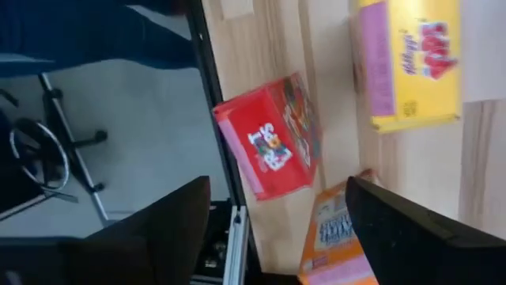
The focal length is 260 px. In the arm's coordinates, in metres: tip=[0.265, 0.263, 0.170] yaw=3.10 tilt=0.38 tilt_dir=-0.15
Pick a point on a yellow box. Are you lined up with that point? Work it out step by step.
Yellow box: at (411, 64)
Spot straight below the gripper: (304, 150)
Gap right in the picture: about 0.049 m
Gap up in the picture: about 0.049 m
Picture right, in the arm's axes = (cos(yaw), sin(yaw)) = (cos(3.10), sin(3.10)) = (-0.999, 0.042)
Picture up, in the arm's axes = (-sin(yaw), cos(yaw)) = (-0.042, -0.999)
Move = gap right * picture right + gap up * picture up = 0.049 * (-0.999, 0.042) + 0.049 * (-0.042, -0.999) = (-0.051, -0.047) m
New position = tip + move = (0.265, 0.263) + (-0.051, -0.047) = (0.214, 0.216) m
Distance to move = sqrt((-0.051)^2 + (-0.047)^2) = 0.069 m
Lined up (within 0.02 m)? 0.069 >= 0.02, so no
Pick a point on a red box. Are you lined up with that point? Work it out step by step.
Red box: at (269, 138)
Spot straight below the gripper: (304, 150)
Gap right in the picture: about -0.019 m
Gap up in the picture: about 0.007 m
Picture right, in the arm's axes = (cos(yaw), sin(yaw)) = (cos(3.10), sin(3.10)) = (-0.999, 0.042)
Picture up, in the arm's axes = (-sin(yaw), cos(yaw)) = (-0.042, -0.999)
Move = gap right * picture right + gap up * picture up = -0.019 * (-0.999, 0.042) + 0.007 * (-0.042, -0.999) = (0.019, -0.008) m
New position = tip + move = (0.265, 0.263) + (0.019, -0.008) = (0.284, 0.255) m
Distance to move = sqrt(0.019^2 + (-0.008)^2) = 0.021 m
Lined up (within 0.02 m)? 0.021 >= 0.02, so no
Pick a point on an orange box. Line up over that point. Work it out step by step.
Orange box: at (336, 237)
Spot straight below the gripper: (304, 150)
Gap right in the picture: about 0.024 m
Gap up in the picture: about -0.081 m
Picture right, in the arm's axes = (cos(yaw), sin(yaw)) = (cos(3.10), sin(3.10)) = (-0.999, 0.042)
Picture up, in the arm's axes = (-sin(yaw), cos(yaw)) = (-0.042, -0.999)
Move = gap right * picture right + gap up * picture up = 0.024 * (-0.999, 0.042) + (-0.081) * (-0.042, -0.999) = (-0.021, 0.082) m
New position = tip + move = (0.265, 0.263) + (-0.021, 0.082) = (0.244, 0.345) m
Distance to move = sqrt((-0.021)^2 + 0.082^2) = 0.085 m
Lined up before moving (within 0.02 m)? 0.085 >= 0.02, so no
